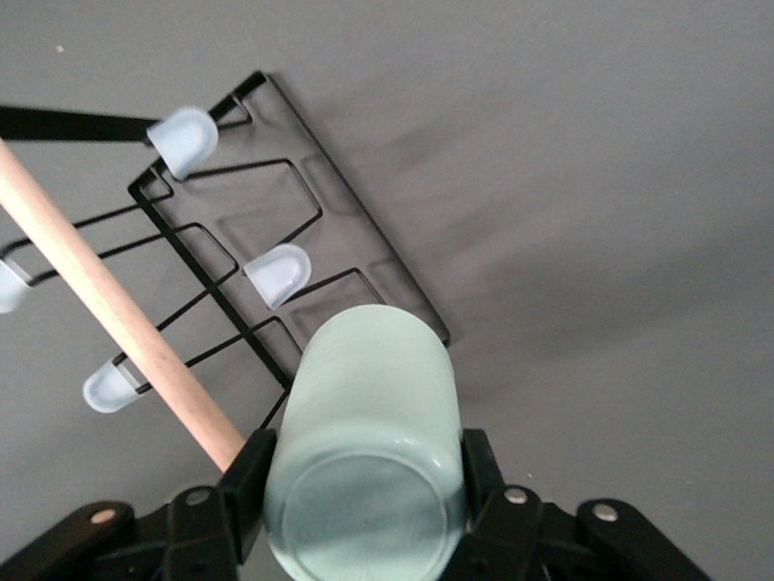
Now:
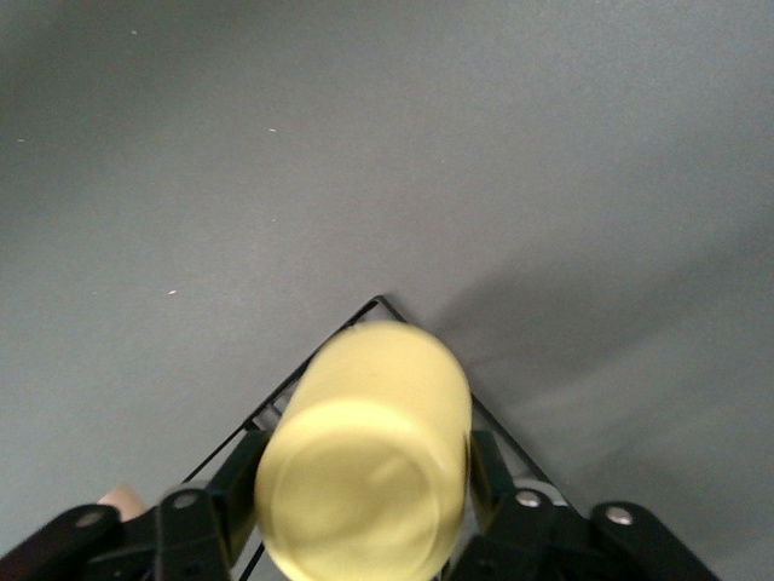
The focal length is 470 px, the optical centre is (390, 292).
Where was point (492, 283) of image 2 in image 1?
[372, 71]
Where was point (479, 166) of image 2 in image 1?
out of view
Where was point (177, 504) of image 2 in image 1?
on the gripper
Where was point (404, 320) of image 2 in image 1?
[288, 100]
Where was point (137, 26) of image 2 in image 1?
out of view
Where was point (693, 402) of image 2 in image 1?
[533, 203]
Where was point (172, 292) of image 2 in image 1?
[59, 49]
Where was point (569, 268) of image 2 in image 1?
[441, 62]
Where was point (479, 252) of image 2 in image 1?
[362, 37]
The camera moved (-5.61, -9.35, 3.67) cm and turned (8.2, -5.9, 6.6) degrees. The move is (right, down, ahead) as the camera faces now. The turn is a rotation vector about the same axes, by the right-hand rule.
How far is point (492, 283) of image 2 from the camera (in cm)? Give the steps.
Same point in image 1: (372, 71)
Lens distortion: small
Corrected for the turn = (372, 71) rotated by (-8.2, 5.9, -6.6) degrees = (400, 149)
Disparity in y = 149 − 283 = -134 px
Pixels from centre = 149 − 292 = -143 px
Depth = (focal length × move down − pixels from centre × move ahead) ÷ disparity = (470 × (-9.35) − (-143) × 3.67) ÷ (-134) = (-4394.5 − (-524.81)) ÷ (-134) = -3869.69 ÷ (-134) = 28.9 cm
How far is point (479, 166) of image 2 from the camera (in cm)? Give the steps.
Same point in image 1: out of view, so can't triangulate
Depth ≈ 27.5 cm
